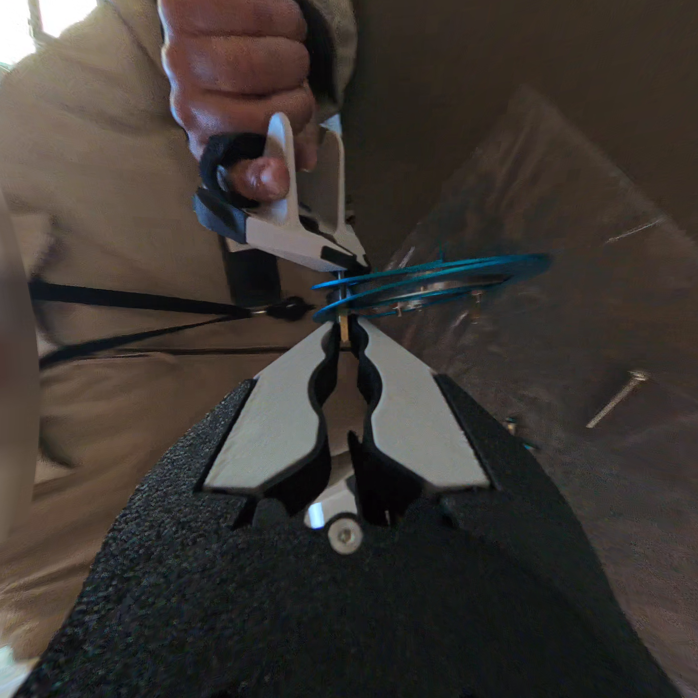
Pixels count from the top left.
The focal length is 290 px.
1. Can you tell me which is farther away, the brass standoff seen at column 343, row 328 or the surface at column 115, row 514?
surface at column 115, row 514
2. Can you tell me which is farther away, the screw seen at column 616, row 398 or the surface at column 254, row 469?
screw seen at column 616, row 398
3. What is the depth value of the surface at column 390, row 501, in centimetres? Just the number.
7.4
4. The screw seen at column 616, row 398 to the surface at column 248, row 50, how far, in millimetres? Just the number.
242
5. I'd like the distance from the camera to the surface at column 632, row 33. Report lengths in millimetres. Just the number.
125
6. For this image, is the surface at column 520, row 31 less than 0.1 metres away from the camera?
no
